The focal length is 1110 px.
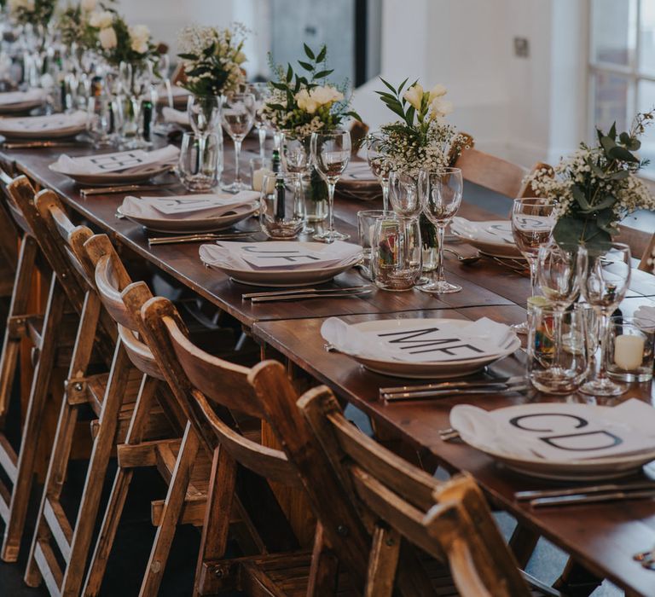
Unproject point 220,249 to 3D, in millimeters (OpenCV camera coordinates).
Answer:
(-237, -109, 2471)

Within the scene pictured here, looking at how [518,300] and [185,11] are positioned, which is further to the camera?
[185,11]

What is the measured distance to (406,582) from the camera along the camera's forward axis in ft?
4.98

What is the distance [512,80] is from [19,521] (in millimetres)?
5562

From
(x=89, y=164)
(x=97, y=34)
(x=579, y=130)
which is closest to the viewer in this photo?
(x=89, y=164)

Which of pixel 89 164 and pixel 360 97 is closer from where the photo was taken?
pixel 89 164

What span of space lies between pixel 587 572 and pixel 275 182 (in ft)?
3.69

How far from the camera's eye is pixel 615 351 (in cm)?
177

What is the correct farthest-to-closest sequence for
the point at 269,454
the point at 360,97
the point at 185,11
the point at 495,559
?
the point at 185,11, the point at 360,97, the point at 269,454, the point at 495,559

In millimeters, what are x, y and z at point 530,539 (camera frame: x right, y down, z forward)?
(431, 510, 2359)

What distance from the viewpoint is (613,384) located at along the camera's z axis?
173cm

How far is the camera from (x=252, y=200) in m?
2.94

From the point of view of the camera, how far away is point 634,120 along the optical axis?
81.9 inches

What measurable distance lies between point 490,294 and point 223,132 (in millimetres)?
2403

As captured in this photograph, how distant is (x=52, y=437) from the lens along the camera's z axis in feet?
11.5

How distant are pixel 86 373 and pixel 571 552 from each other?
2.06m

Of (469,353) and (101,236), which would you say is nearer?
(469,353)

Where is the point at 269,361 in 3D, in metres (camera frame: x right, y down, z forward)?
(-0.08, 0.09, 1.52)

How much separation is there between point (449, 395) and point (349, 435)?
33 centimetres

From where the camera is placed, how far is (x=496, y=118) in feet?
25.6

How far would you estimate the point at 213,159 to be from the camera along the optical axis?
329 cm

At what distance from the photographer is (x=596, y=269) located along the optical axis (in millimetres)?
1743

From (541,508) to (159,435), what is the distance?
1.38m
